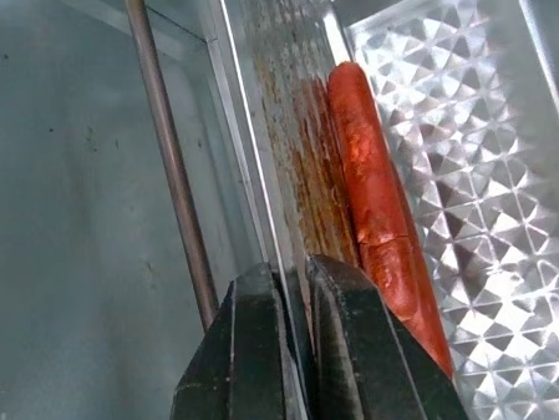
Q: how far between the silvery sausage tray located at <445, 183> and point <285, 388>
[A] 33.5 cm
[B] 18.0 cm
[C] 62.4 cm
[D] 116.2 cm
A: B
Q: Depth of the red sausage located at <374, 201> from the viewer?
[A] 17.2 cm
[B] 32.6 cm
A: A
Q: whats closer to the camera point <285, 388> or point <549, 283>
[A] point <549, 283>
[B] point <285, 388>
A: B
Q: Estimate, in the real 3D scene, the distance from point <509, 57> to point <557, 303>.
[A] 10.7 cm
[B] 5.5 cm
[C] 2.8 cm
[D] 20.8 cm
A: A
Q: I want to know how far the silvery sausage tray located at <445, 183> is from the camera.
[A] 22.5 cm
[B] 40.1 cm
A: A
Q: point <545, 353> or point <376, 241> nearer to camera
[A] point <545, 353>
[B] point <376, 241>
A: B
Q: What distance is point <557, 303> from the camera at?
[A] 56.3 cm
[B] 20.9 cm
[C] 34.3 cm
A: B
